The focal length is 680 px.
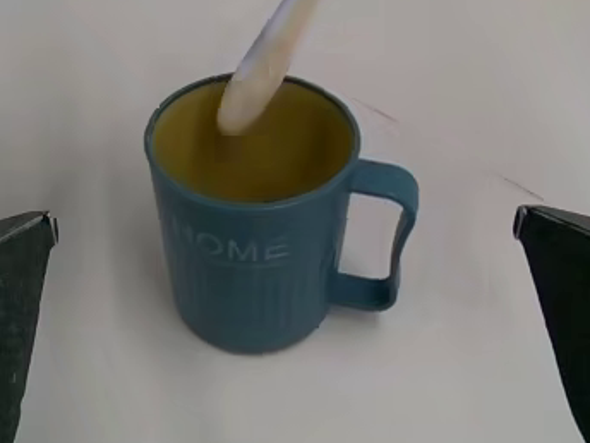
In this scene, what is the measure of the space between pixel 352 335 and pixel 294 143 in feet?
0.268

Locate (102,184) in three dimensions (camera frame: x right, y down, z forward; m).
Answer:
(-0.098, -0.019, 0.336)

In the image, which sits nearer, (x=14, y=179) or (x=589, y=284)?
(x=589, y=284)

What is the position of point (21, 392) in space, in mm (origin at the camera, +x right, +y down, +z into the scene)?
(-35, 22, 86)

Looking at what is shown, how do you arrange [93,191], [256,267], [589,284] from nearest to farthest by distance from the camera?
[589,284] < [256,267] < [93,191]

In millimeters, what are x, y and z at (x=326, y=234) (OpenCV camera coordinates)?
(10, 4, 233)

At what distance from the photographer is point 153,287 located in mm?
293

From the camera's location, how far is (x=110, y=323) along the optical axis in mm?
279

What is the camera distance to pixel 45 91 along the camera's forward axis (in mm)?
387

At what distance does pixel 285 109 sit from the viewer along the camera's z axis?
0.837 ft

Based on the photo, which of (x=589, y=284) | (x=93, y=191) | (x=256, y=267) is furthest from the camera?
(x=93, y=191)

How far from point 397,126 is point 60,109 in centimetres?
19.0

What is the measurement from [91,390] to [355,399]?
0.100m

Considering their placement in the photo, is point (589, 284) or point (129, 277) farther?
point (129, 277)

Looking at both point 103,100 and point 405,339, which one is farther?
point 103,100

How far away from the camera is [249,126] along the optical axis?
0.825 ft

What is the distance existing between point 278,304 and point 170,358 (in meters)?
0.054

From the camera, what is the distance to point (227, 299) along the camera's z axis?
24.4 cm

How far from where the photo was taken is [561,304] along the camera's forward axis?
0.307 ft

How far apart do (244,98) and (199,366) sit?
0.349 feet

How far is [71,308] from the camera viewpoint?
0.283 metres

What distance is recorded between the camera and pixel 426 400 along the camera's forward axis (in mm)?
260

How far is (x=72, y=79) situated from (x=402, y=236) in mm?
243
